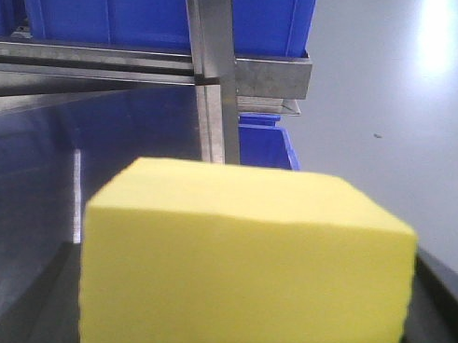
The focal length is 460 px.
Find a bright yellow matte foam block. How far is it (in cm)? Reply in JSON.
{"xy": [229, 275], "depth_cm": 7.4}
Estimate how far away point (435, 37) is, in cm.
256.3
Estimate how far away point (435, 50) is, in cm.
243.2
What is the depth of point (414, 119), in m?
1.909
